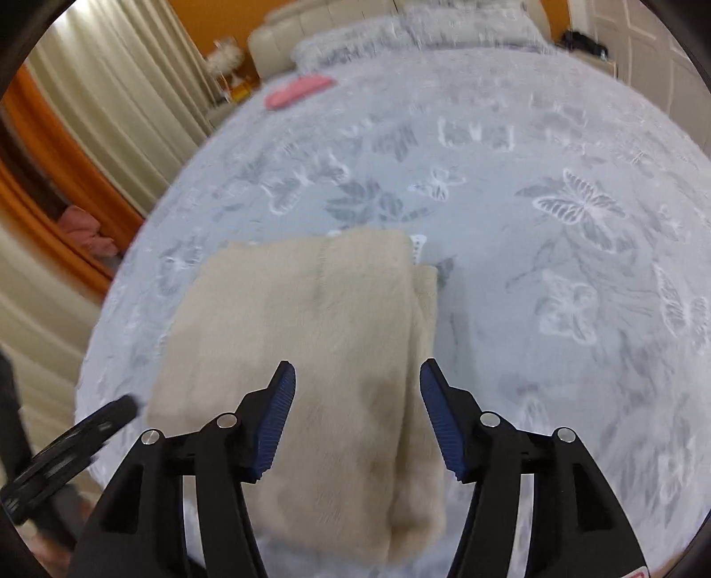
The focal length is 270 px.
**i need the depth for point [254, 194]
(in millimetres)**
426mm

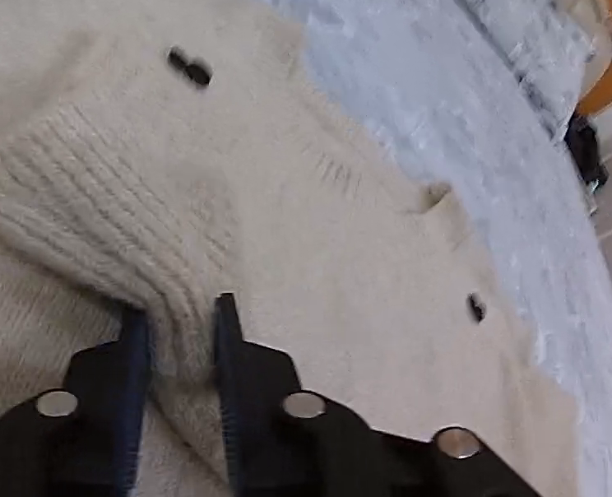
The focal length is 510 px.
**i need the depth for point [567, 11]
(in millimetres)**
1462mm

